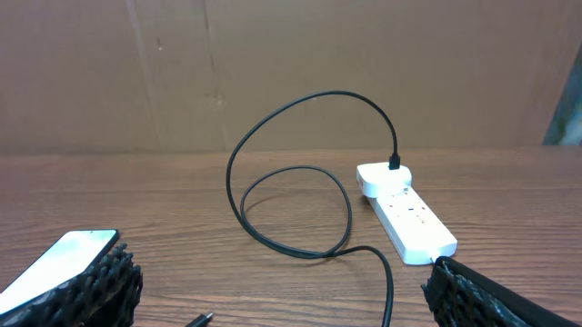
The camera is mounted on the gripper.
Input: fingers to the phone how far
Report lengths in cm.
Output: approx 38.4 centimetres
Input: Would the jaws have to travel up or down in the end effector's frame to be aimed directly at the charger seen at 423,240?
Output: Go down.
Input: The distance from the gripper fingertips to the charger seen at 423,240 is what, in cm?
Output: It measures 28.3 centimetres.
